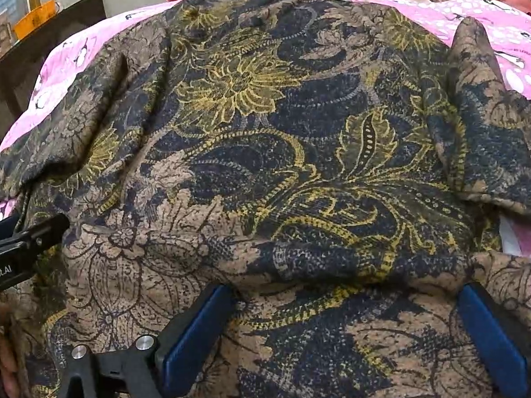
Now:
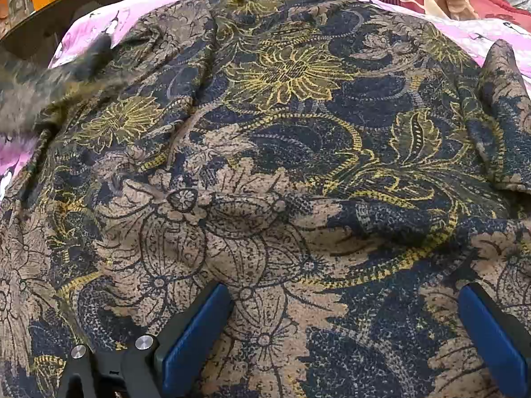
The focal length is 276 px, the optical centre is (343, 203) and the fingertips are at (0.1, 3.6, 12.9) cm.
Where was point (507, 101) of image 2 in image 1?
[472, 89]
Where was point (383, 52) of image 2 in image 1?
[336, 48]
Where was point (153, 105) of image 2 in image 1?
[113, 137]
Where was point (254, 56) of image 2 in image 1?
[203, 72]
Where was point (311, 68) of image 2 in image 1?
[257, 78]
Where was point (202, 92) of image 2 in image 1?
[154, 118]
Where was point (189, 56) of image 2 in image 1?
[144, 80]
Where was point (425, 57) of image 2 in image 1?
[381, 47]
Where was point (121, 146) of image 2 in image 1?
[85, 187]
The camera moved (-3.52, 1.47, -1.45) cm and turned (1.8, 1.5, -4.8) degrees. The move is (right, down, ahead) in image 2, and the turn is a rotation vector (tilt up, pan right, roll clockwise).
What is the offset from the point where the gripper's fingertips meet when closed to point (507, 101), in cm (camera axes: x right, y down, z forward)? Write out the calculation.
Same point in image 1: (472, 89)
Lens distortion: too large to triangulate
Depth ≈ 14.9 cm
Right of the camera ≈ 10.8 cm
Down from the camera ≈ -6.7 cm
From the fingertips = (right, down, depth) - fingertips = (10.8, -6.7, 14.9) - (0.1, 3.6, 12.9) = (10.7, -10.3, 2.0) cm
Between the fingers? no
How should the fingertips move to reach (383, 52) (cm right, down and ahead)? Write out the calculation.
Same point in image 1: (336, 48)
Lens distortion: too large to triangulate
Depth ≈ 21.1 cm
Right of the camera ≈ 3.4 cm
Down from the camera ≈ -13.2 cm
From the fingertips = (right, down, depth) - fingertips = (3.4, -13.2, 21.1) - (0.1, 3.6, 12.9) = (3.3, -16.8, 8.2) cm
Between the fingers? no
